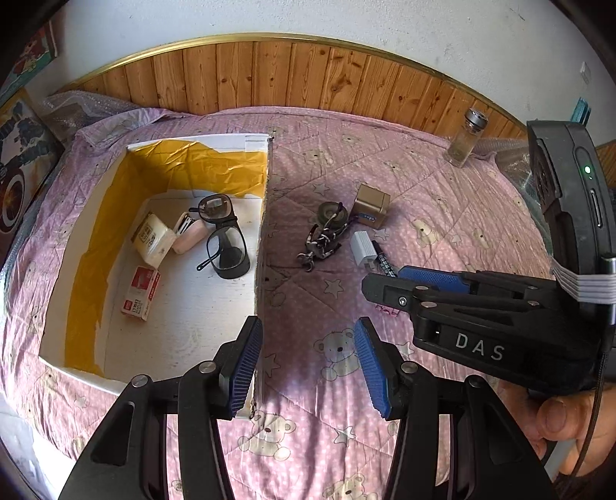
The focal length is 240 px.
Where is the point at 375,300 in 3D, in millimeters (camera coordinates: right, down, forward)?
(43, 26, 146)

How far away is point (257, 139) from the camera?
27.3cm

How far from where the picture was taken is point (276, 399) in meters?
0.229

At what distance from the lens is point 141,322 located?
24.2cm

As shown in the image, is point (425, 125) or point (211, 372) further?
point (425, 125)

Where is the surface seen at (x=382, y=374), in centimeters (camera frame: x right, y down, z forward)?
(2.7, 4.1, 7.5)

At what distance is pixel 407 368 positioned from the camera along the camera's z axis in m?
0.076

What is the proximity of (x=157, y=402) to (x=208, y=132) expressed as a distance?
1.815ft

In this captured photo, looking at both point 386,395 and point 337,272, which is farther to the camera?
point 337,272

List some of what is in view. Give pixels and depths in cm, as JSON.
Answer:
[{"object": "cream packet", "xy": [152, 239], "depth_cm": 25.7}, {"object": "pink case", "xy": [189, 237], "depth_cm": 29.2}, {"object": "small red-and-white carton", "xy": [141, 294], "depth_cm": 24.6}]

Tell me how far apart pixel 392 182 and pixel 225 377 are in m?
0.463

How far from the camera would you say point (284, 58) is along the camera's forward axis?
409mm

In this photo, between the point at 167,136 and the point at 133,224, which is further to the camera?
the point at 167,136

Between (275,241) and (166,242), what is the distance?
15.1cm

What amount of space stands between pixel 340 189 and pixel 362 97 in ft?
1.111

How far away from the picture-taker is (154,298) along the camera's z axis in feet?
0.857

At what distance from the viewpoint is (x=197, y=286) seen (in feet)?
0.920

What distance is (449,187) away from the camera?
0.474 meters
